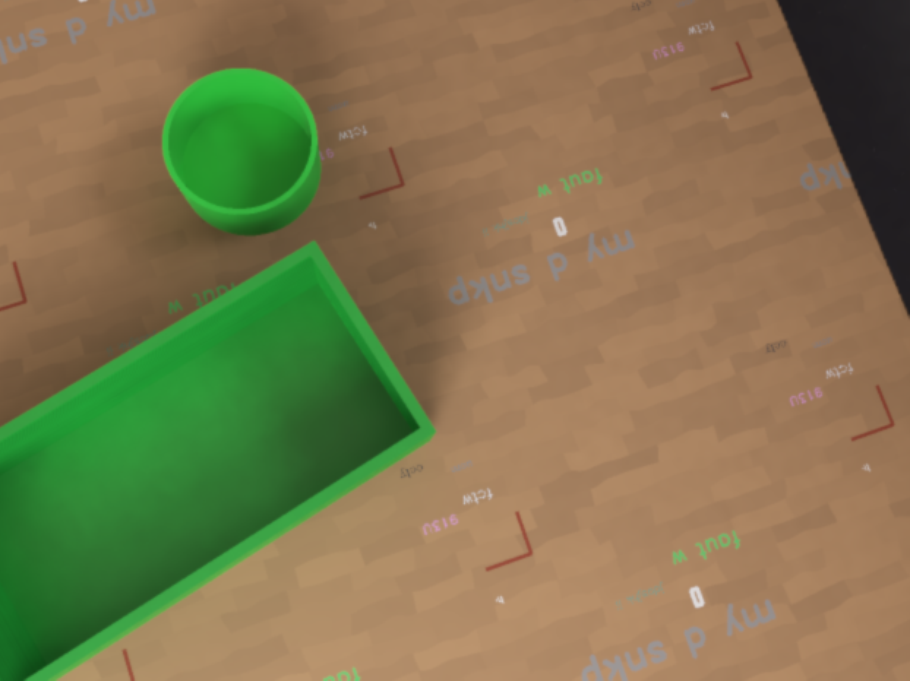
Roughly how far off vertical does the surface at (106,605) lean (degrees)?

90 deg

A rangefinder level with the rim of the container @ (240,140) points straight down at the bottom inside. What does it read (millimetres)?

38 mm

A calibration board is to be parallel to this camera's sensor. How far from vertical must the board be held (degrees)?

80 deg

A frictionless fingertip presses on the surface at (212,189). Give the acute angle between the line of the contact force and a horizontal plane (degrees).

90 deg

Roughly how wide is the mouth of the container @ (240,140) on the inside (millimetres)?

73 mm

